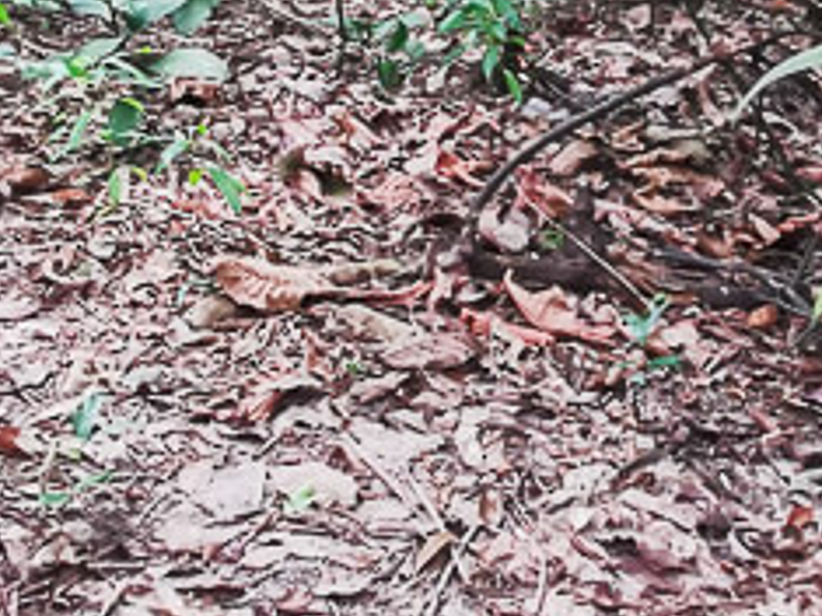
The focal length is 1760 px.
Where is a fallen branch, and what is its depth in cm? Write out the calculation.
Location: (589, 120)
Edge pixels: (470, 201), (739, 54)
Span in pixels = √((739 − 470)² + (201 − 54)²) = 307 px
Physical span ≈ 75.3 cm
Distance from the camera = focal length × physical span / span in pixels = 1760 × 75.3 / 307 = 431.7 cm
